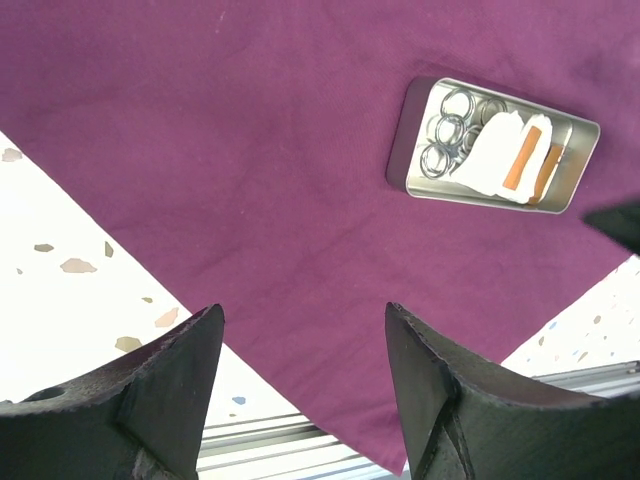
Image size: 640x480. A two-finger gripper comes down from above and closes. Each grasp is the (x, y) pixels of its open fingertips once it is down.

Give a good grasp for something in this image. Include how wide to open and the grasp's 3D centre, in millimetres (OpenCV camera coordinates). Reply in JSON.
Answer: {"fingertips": [[379, 126], [424, 134]], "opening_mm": 42, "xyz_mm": [58, -85, 296]}

